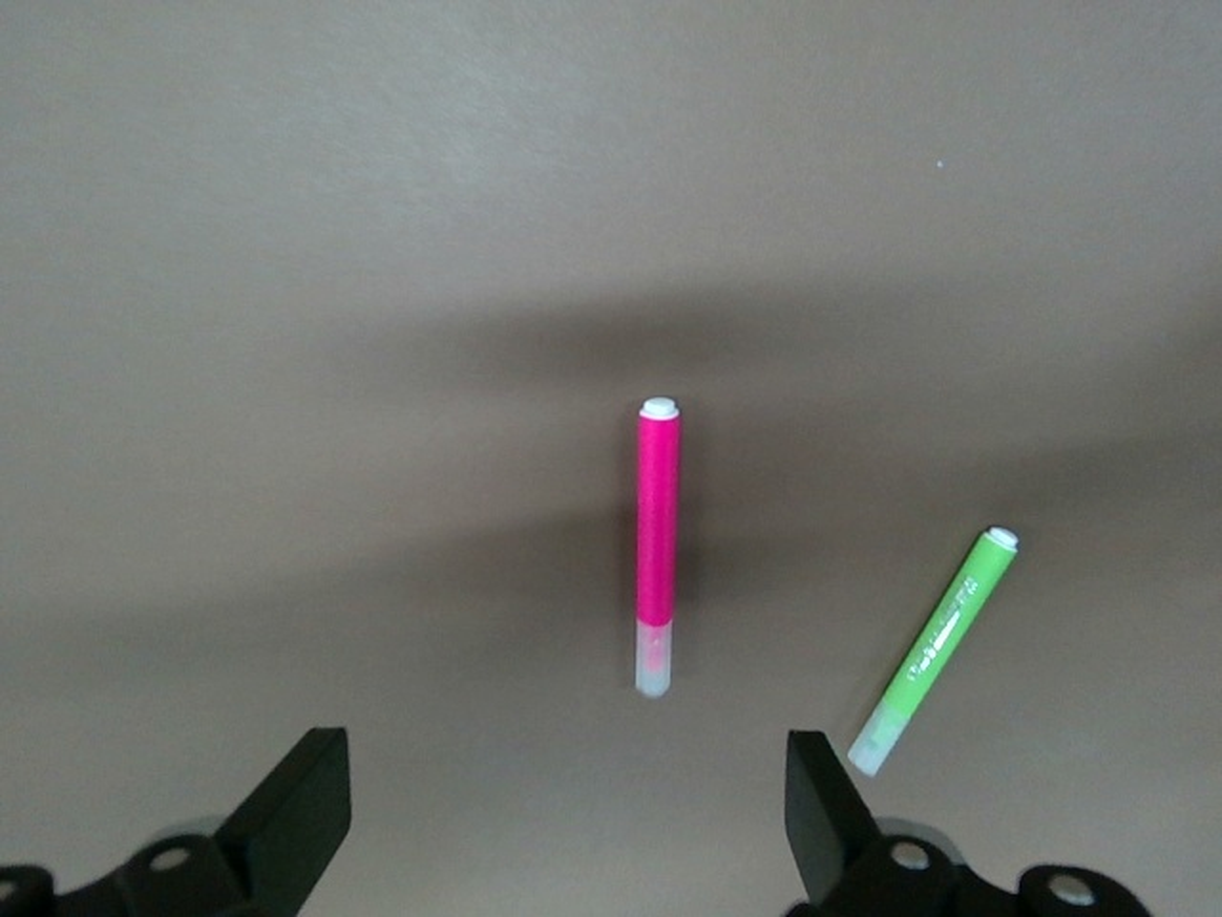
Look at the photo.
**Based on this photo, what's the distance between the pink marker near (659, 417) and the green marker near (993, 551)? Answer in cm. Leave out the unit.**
16.0

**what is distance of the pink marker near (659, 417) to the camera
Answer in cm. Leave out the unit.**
28.9

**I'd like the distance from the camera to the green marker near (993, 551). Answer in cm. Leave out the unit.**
32.0

